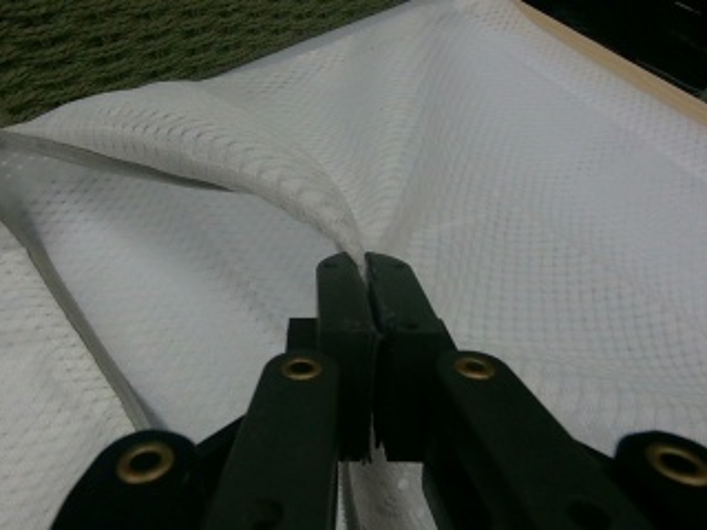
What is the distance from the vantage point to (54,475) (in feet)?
0.547

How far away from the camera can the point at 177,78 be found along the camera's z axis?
30.1 cm

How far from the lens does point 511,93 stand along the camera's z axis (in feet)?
1.142

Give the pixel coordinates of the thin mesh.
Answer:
(215,138)

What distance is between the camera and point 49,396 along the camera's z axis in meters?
0.183

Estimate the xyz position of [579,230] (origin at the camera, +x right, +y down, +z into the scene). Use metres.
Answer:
(0.126, -0.019, 0.278)

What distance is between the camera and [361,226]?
256 millimetres

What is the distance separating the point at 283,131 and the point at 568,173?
178 mm

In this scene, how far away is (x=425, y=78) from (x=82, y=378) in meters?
0.288

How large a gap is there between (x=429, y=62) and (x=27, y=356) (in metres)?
0.317

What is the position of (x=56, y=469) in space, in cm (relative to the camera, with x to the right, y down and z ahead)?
(-10.9, 7.5, 16.8)

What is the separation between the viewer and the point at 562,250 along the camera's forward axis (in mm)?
267

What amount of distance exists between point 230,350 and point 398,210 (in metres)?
0.120

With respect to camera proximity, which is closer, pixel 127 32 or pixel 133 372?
pixel 133 372

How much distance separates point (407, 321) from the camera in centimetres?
8.2

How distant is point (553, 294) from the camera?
0.815ft

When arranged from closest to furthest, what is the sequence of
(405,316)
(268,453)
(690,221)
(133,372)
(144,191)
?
(268,453)
(405,316)
(133,372)
(144,191)
(690,221)

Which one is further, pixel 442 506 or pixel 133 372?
pixel 133 372
